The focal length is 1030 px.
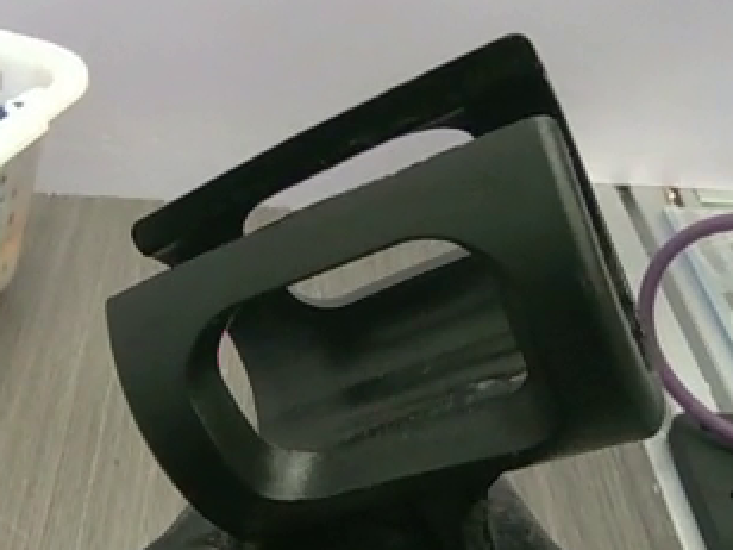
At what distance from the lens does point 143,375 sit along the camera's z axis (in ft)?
0.304

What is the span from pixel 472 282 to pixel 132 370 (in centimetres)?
3.3

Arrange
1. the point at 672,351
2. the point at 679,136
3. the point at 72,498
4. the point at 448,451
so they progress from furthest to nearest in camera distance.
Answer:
1. the point at 679,136
2. the point at 672,351
3. the point at 72,498
4. the point at 448,451

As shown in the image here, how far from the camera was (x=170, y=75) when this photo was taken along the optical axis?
0.557 metres

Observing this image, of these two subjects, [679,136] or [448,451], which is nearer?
[448,451]

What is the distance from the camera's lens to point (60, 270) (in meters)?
0.492

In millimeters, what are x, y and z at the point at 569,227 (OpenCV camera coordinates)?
(16, -4, 80)

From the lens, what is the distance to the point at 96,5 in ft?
1.760

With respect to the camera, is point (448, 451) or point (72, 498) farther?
point (72, 498)

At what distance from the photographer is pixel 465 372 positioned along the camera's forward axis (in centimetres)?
10.0

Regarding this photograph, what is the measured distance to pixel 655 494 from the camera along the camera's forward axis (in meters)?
0.401

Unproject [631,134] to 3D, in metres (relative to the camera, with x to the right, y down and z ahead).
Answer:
(0.154, -0.080, 0.601)

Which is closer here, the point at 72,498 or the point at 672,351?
the point at 72,498

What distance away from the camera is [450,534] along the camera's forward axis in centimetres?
10.8

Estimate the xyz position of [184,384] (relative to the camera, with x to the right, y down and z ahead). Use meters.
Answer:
(-0.016, 0.010, 0.092)

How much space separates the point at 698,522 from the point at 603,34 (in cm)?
28.5

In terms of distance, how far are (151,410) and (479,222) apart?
0.115 ft

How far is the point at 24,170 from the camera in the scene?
42.7 cm

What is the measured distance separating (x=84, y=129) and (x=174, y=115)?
0.050 m

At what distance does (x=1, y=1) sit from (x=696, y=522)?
16.34 inches

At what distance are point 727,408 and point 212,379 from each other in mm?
396

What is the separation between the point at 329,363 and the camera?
0.341 feet

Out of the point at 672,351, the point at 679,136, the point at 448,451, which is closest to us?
the point at 448,451
